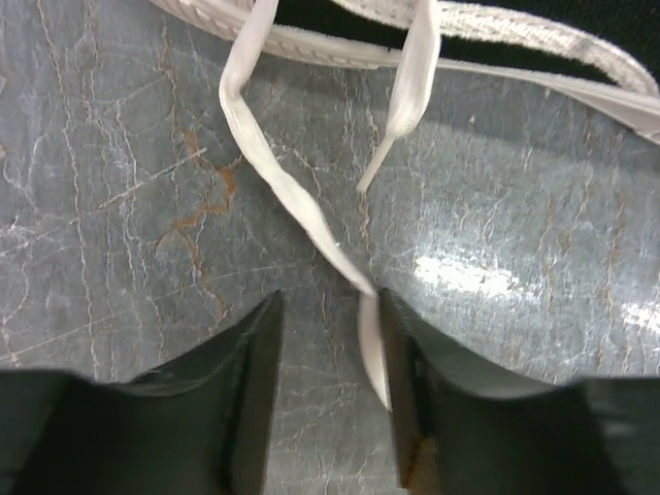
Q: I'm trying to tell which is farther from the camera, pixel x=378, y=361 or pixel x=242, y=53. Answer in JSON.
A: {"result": "pixel x=378, y=361"}
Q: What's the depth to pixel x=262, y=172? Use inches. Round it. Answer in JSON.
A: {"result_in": 6}
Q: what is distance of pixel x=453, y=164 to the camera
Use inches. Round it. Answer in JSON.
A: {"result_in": 5}
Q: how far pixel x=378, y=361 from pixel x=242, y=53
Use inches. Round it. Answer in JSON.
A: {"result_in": 5}
